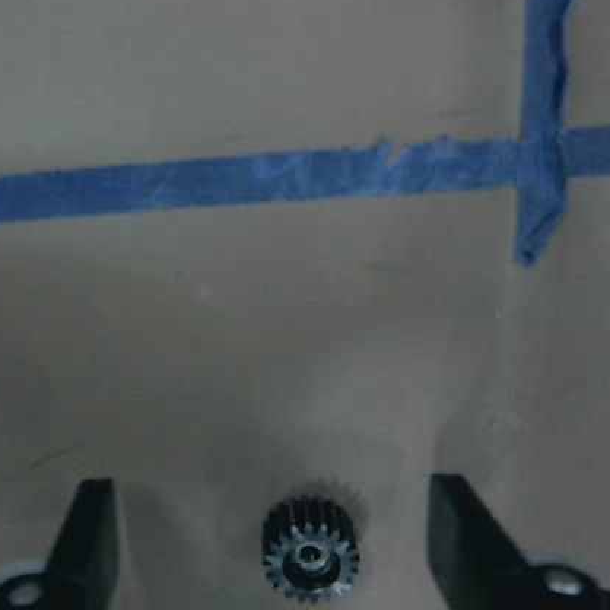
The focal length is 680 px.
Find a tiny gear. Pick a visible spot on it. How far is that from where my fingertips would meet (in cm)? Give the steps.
Where the fingertips would meet: pixel (269, 505), depth ≈ 16.0 cm
Tiny gear: pixel (308, 537), depth ≈ 15.3 cm
Forward = object depth - fingertip depth = 15.3 - 16.0 = -0.7 cm
Right of the fingertips ≈ 0.8 cm
Down from the fingertips ≈ 0.5 cm
Straight-line distance = √(forward² + right² + down²) = √((-0.7)² + 0.8² + 0.5²) = 1.2 cm
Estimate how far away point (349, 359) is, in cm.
14.9
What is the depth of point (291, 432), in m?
0.15
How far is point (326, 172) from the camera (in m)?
0.14
